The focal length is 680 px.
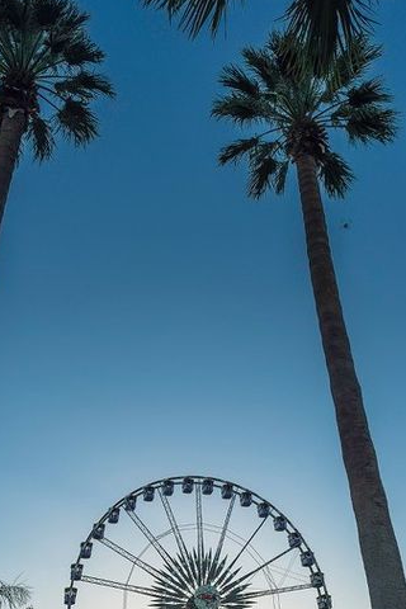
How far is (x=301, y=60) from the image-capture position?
8908 millimetres

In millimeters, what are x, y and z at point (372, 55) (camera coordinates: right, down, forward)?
(3624, -5310, 15058)

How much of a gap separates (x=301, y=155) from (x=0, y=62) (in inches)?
257

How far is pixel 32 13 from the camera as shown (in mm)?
14136

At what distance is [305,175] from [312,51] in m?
5.62

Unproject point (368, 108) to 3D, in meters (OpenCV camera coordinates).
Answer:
(3.71, -4.36, 15.65)

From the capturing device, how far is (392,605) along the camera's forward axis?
314 inches

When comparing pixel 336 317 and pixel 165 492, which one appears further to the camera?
pixel 165 492

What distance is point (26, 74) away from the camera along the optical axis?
14128mm

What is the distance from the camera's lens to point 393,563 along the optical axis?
27.4 feet

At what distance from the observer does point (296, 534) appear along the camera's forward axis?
127 ft

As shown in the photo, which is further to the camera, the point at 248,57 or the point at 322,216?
the point at 248,57

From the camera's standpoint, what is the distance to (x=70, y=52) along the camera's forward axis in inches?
596

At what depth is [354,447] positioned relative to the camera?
939 centimetres

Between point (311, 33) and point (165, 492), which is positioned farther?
point (165, 492)

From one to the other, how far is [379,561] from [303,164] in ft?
28.5

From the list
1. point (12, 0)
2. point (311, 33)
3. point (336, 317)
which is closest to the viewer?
point (311, 33)

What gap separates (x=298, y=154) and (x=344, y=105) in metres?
1.85

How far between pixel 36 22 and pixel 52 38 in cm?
52

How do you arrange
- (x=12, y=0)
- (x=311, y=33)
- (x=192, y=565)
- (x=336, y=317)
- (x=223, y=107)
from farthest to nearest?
(x=192, y=565) → (x=223, y=107) → (x=12, y=0) → (x=336, y=317) → (x=311, y=33)

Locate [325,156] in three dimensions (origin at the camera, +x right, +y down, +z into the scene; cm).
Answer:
(273, -328, 1550)

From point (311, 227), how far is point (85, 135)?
20.7ft

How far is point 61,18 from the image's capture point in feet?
48.2
